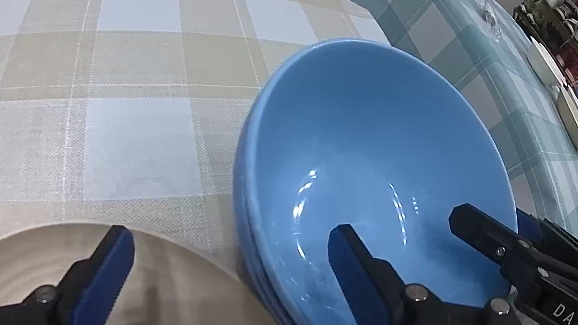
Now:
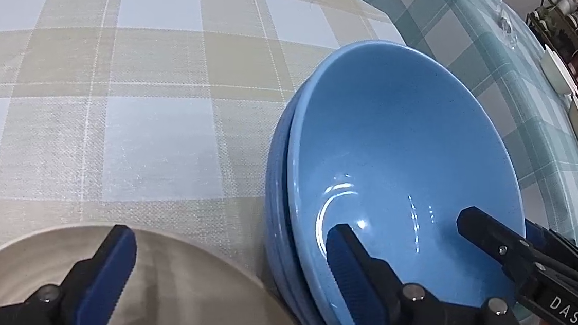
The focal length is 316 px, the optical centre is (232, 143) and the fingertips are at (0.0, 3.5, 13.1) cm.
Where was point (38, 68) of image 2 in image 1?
[21, 73]
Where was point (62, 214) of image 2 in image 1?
[45, 214]
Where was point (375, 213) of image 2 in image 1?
[354, 207]
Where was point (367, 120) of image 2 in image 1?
[342, 115]
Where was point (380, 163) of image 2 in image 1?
[358, 158]
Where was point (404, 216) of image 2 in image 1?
[387, 206]
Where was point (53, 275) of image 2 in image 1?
[37, 274]
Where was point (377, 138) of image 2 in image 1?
[353, 133]
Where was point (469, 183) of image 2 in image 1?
[457, 176]
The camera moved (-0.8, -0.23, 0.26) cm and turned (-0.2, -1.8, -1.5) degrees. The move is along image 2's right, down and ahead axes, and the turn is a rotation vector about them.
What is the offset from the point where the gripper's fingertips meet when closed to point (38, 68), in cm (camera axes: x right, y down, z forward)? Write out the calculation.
In image 1: (21, 73)
Lens distortion: too large to triangulate
Depth by eye ≈ 19.9 cm
Right of the camera ≈ -14.5 cm
Down from the camera ≈ -5.6 cm
Offset = (right, down, depth) − fingertips = (-14.5, -5.6, 19.9) − (0.0, 3.5, 13.1) = (-14.5, -9.1, 6.8) cm
Is that point where the fingertips would close? no
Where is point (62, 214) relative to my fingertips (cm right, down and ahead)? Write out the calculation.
In image 1: (45, 214)
Lens distortion: too large to triangulate
Depth by eye ≈ 16.0 cm
Right of the camera ≈ -9.8 cm
Down from the camera ≈ 4.1 cm
Offset = (right, down, depth) − fingertips = (-9.8, 4.1, 16.0) − (0.0, 3.5, 13.1) = (-9.8, 0.6, 2.9) cm
Is that point where the fingertips would close? no
